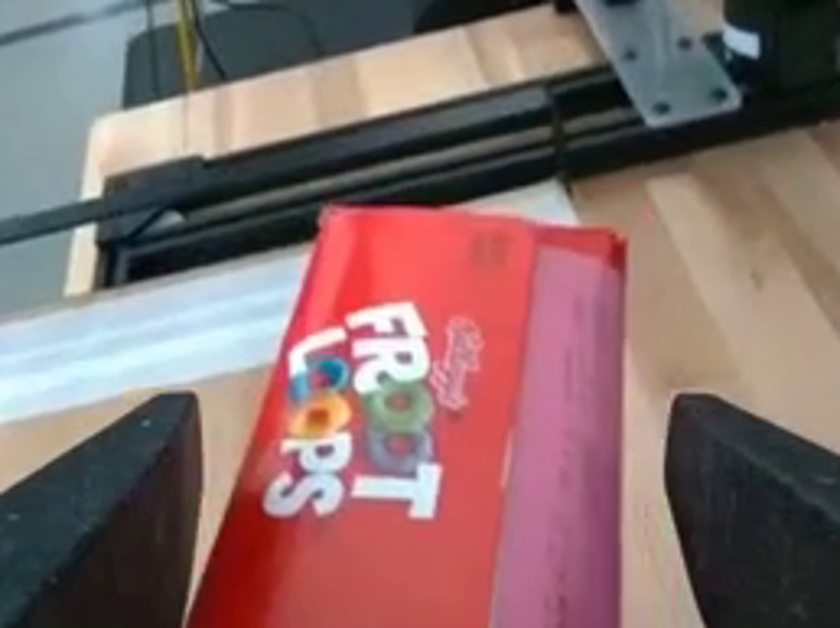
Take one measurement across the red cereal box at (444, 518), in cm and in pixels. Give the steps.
Real span ≈ 3.9 cm
Endpoints: (225, 516), (615, 520)
Apparent span = √((615 - 225)² + (520 - 516)²) = 390 px
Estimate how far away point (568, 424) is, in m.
0.108
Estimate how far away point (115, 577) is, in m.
0.078
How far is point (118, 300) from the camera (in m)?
0.330
